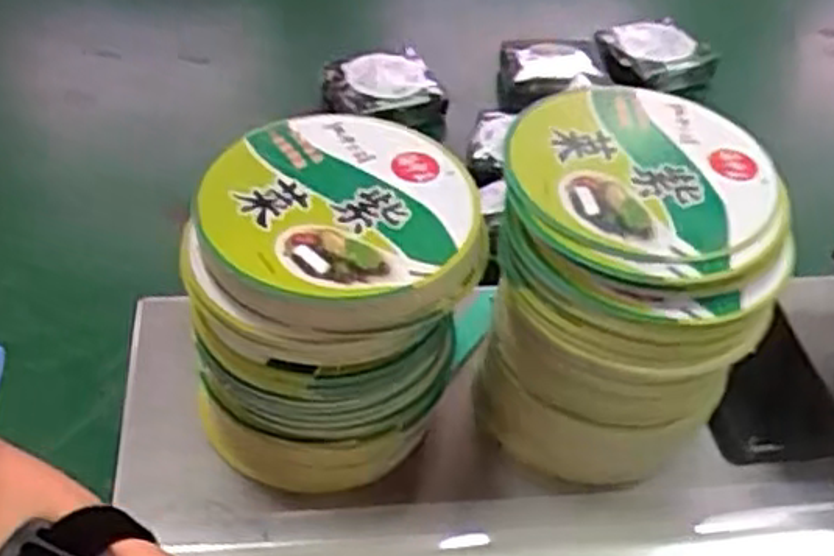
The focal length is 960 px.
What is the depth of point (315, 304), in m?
0.459
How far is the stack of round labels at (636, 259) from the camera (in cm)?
53.2
